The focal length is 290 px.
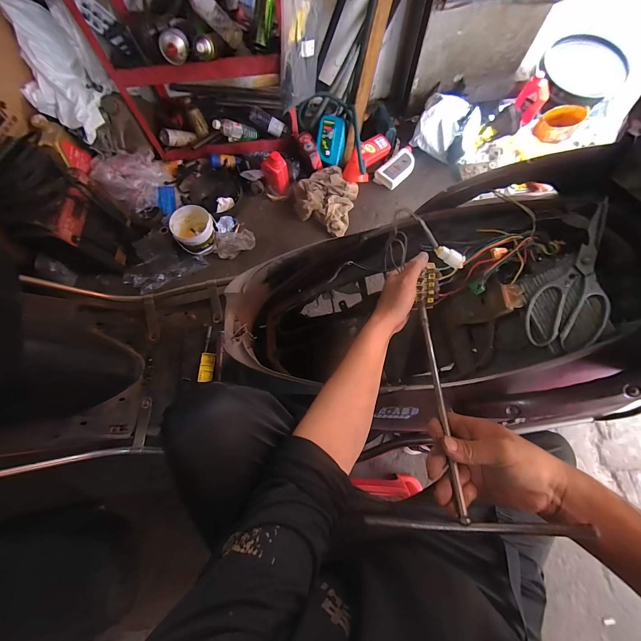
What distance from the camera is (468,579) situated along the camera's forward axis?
355 millimetres

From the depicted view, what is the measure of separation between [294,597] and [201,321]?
2.327ft

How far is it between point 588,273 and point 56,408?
3.327 feet

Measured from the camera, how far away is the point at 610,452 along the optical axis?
101.2 centimetres

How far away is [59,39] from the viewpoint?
0.964m

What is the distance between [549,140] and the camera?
139.5 cm

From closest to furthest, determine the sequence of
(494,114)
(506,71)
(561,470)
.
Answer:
(561,470) < (506,71) < (494,114)

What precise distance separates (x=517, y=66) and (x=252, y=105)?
1223mm

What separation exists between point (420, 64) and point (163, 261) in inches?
57.53

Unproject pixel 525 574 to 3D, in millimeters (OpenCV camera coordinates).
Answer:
(308, 381, 430)

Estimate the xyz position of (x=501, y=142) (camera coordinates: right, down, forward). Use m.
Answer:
(0.879, -0.862, 1.391)

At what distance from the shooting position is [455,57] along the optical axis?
1293 mm

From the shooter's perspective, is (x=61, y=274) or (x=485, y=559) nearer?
(x=485, y=559)

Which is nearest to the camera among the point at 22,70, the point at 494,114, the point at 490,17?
the point at 22,70

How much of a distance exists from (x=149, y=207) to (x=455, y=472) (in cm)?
143.3

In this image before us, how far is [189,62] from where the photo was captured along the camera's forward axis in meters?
1.008

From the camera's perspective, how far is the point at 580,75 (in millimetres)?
1462

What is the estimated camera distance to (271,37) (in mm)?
1034

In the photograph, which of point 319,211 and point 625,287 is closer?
point 625,287

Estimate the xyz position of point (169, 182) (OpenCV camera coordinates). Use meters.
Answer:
(-0.678, -0.621, 1.288)

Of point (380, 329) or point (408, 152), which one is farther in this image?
point (408, 152)

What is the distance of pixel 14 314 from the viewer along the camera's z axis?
1.742 ft

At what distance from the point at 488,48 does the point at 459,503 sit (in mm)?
1789
